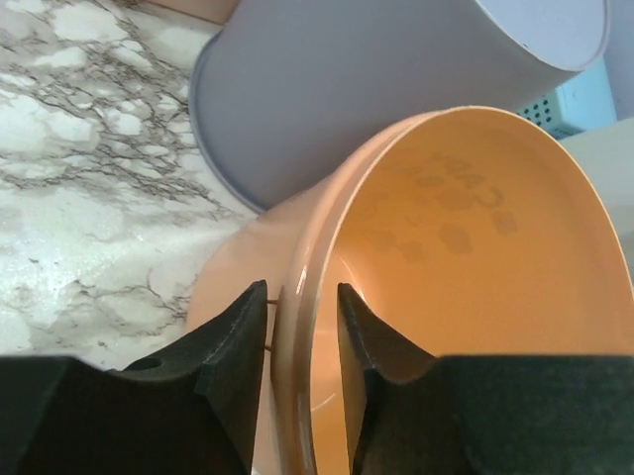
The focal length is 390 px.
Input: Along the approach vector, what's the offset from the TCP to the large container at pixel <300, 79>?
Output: Still 16.6cm.
